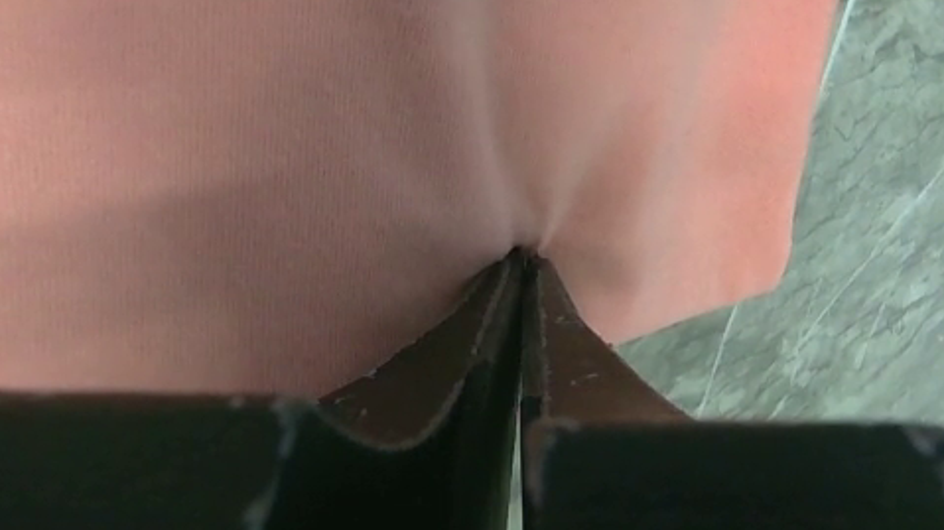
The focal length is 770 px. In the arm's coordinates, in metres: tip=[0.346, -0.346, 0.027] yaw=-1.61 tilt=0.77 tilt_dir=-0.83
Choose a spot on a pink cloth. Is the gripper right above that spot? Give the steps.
Pink cloth: pixel (330, 2)
Spot straight below the gripper: (522, 272)
Offset right in the picture ≈ -0.034 m
Offset up in the picture ≈ 0.055 m
Picture right, in the arm's axes = (cos(yaw), sin(yaw)) = (cos(-1.61), sin(-1.61)) = (-0.039, -0.999)
Picture up, in the arm's axes = (-sin(yaw), cos(yaw)) = (0.999, -0.039)
Move = offset right × picture right + offset up × picture up = -0.034 × (-0.039, -0.999) + 0.055 × (0.999, -0.039) = (0.056, 0.032) m
New position = tip + move = (0.346, -0.346) + (0.056, 0.032) = (0.402, -0.314) m
Length of the move = √(0.056² + 0.032²) = 0.064 m
Lined up (within 0.02 m)? 0.064 ≥ 0.02, so no
